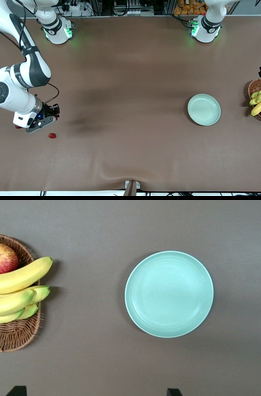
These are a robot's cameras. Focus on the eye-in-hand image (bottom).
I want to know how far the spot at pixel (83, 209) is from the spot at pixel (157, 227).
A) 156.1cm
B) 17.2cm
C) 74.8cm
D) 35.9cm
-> B) 17.2cm
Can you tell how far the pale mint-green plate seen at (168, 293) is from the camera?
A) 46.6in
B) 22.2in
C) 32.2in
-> B) 22.2in
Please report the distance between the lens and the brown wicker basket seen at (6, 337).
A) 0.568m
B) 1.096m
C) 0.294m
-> A) 0.568m
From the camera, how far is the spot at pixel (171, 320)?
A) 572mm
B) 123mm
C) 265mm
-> A) 572mm
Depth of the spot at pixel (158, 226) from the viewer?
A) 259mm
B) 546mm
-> B) 546mm
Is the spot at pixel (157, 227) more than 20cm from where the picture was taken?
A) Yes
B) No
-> A) Yes
